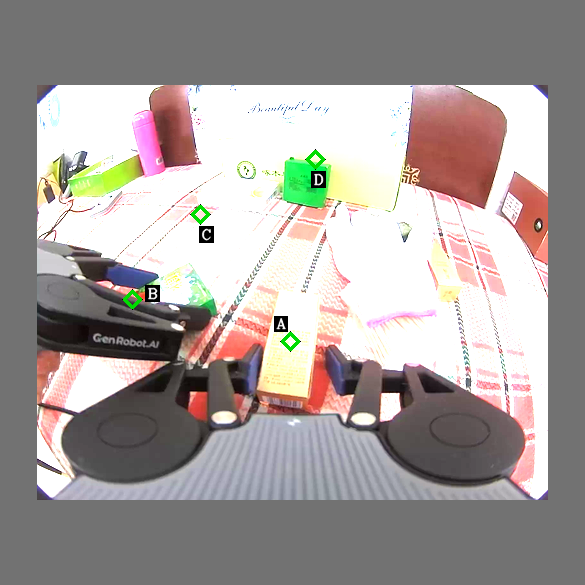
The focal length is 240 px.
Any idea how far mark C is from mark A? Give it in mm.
259
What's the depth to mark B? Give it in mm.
107
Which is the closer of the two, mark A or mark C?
mark A
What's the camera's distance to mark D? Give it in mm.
285
